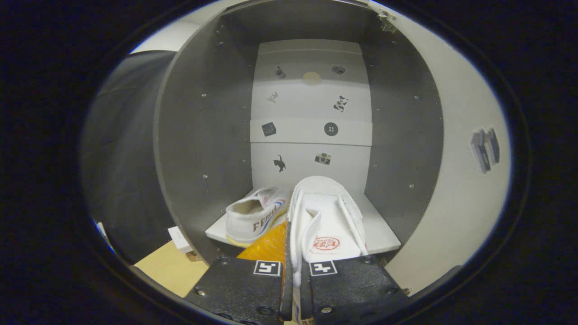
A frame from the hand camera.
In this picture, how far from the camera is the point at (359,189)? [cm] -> It's roughly 30.4 centimeters from the lens.
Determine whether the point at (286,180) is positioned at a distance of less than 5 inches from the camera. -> Nope.
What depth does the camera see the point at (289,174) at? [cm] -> The depth is 31.1 centimeters.
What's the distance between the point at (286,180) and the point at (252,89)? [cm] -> ~24.8 centimeters
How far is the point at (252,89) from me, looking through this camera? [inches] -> Depth: 10.8 inches.
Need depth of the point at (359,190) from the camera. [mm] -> Somewhere near 304 millimeters.
